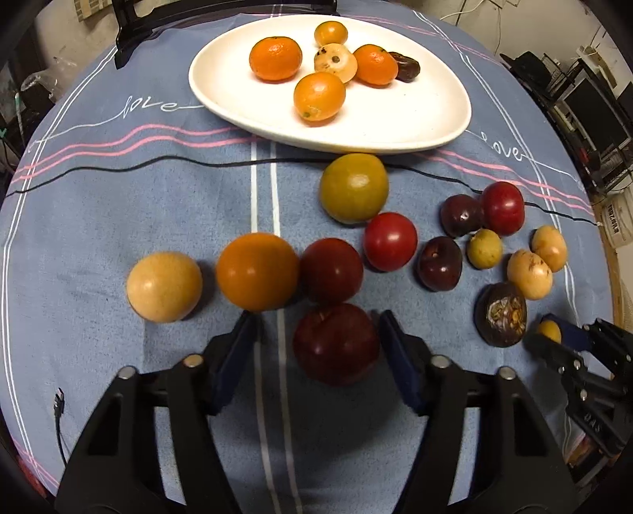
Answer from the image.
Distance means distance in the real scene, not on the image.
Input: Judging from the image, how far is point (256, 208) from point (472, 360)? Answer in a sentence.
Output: Point (256, 208) and point (472, 360) sit about 6.6 in from each other.
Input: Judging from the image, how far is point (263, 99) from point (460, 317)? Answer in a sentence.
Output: Point (263, 99) and point (460, 317) sit about 8.5 in from each other.
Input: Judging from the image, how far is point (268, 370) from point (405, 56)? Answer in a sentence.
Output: Point (268, 370) and point (405, 56) sit about 11.6 in from each other.
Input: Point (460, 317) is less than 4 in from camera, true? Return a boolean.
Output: False
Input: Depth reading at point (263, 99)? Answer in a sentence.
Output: Point (263, 99) sits 6.5 in from the camera.
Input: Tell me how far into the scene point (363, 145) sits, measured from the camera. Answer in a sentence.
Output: The depth of point (363, 145) is 4.7 in.
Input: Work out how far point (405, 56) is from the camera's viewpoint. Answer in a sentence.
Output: Measured from the camera, point (405, 56) is 7.1 in away.
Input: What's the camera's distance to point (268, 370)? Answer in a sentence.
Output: From the viewpoint of this photo, point (268, 370) is 4.4 in away.
